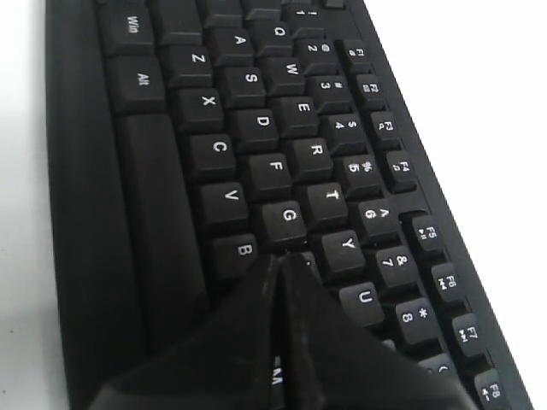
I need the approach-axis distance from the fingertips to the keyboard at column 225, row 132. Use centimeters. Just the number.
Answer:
4.9
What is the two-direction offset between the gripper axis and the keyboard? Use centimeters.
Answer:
left: 1.8 and up: 3.9
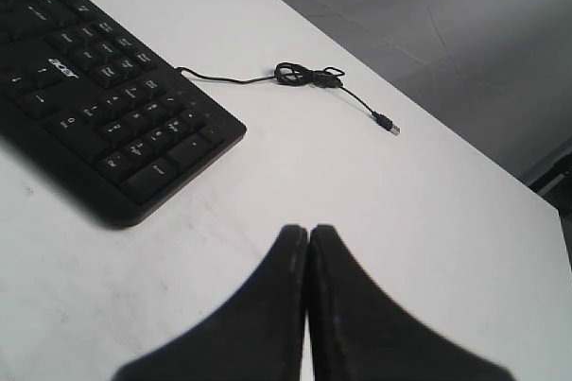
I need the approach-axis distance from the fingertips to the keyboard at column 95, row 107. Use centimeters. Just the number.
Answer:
18.6
